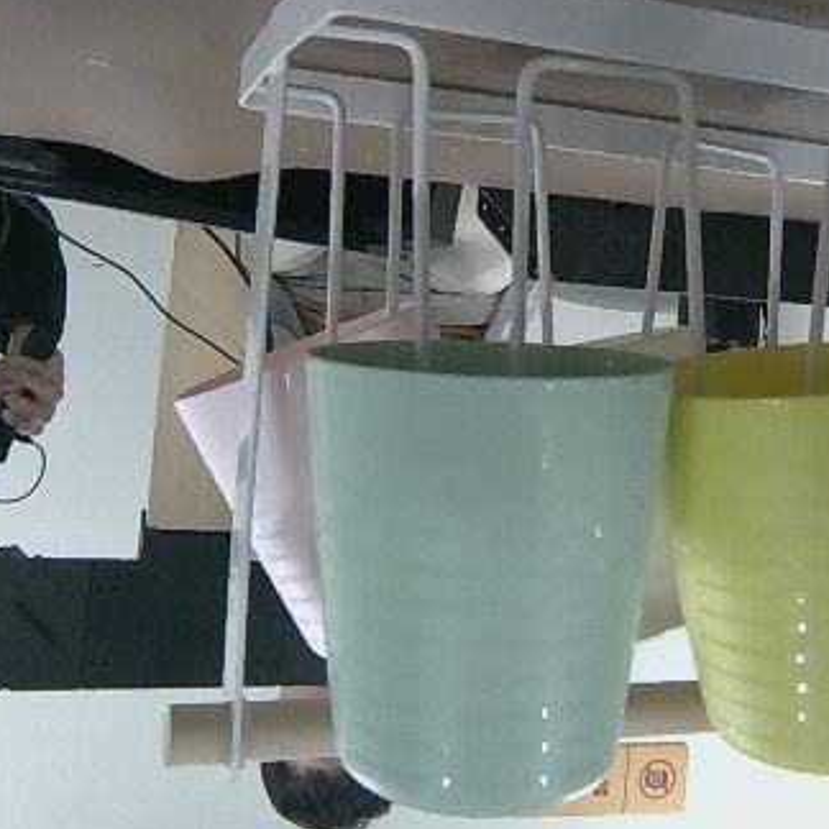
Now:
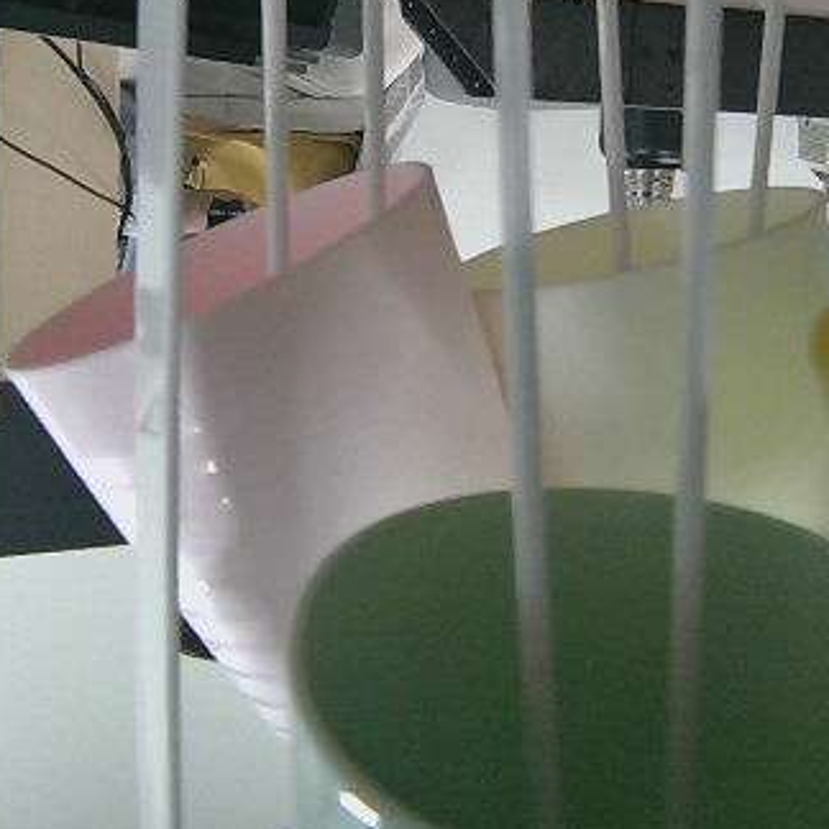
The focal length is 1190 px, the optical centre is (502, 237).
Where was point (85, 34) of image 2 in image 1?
[236, 225]
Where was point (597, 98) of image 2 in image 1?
[633, 284]
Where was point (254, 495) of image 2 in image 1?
[303, 475]
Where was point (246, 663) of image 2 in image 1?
[295, 590]
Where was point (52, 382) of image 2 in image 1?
[197, 405]
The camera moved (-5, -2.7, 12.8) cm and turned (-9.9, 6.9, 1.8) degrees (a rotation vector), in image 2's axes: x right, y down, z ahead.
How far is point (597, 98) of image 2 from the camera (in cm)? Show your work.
Same point in image 1: (633, 284)
Lens distortion: small
Corrected for the turn = (633, 284) rotated by (9.9, -6.9, -1.8) degrees = (487, 76)
Shift in x = 487 - 597 = -110 px
Pixels from centre = 487 - 502 = -15 px
Depth = (focal length * move right - pixels from centre * move ahead) / shift = (1190 * (-5) - (-15) * 12.8) / (-110) = (-5950 - (-192)) / (-110) = -5758 / (-110) = 52.3 cm
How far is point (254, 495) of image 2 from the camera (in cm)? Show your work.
Same point in image 1: (303, 475)
Lens distortion: small
Corrected for the turn = (303, 475) rotated by (9.9, -6.9, -1.8) degrees = (162, 278)
Shift in y = 278 - 495 = -217 px
Pixels from centre = 278 - 237 = 41 px
Depth = (focal length * move down - pixels from centre * move ahead) / shift = (1190 * (-2.7) - 41 * 12.8) / (-217) = (-3213 - 524.8) / (-217) = -3737.8 / (-217) = 17.2 cm
